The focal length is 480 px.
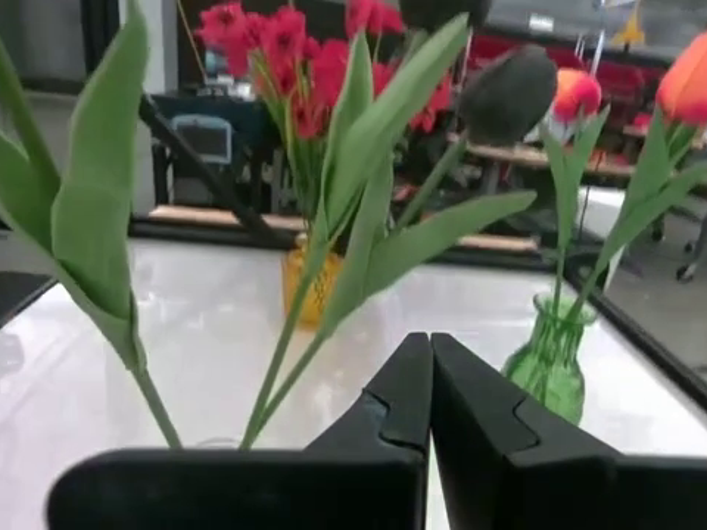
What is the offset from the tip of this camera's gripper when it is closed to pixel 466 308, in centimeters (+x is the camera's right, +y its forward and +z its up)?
(13.8, 53.5, -4.1)

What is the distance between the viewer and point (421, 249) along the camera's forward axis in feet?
0.675

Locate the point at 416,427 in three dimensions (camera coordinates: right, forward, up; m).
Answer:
(0.008, 0.062, -0.021)

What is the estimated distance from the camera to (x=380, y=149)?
17.9 centimetres

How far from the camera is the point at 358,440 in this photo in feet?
0.192

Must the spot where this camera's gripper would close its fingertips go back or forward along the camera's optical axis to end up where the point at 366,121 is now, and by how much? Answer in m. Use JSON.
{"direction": "forward", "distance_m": 0.069}

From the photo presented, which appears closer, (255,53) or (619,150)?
(255,53)

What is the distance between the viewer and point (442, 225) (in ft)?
0.669

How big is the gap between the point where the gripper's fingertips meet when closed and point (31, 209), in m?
0.101

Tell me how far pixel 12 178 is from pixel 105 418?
1.076ft

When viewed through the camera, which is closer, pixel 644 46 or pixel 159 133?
pixel 159 133

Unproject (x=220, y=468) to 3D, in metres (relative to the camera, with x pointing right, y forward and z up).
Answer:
(-0.009, 0.035, -0.015)

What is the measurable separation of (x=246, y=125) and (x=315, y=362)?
2411 mm

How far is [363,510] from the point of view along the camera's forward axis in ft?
0.115

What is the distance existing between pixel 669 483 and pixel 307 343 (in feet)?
1.637

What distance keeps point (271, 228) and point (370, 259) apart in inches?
22.42

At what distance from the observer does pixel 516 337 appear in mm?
583

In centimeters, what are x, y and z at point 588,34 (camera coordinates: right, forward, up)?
(219.1, 424.6, 214.7)

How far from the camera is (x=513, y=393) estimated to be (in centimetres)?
7.1

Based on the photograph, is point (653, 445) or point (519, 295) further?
point (519, 295)

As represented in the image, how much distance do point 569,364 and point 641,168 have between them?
0.168 meters

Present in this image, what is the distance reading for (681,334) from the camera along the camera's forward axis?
2.514 meters

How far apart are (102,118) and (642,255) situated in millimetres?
4440

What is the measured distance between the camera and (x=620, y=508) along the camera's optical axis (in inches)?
1.36

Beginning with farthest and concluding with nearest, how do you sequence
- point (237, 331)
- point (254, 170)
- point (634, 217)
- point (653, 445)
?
point (254, 170) → point (237, 331) → point (653, 445) → point (634, 217)

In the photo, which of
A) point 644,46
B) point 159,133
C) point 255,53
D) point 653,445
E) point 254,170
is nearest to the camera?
point 255,53

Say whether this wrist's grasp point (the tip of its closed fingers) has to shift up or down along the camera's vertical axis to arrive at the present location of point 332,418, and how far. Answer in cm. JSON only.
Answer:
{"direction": "down", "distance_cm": 11.5}
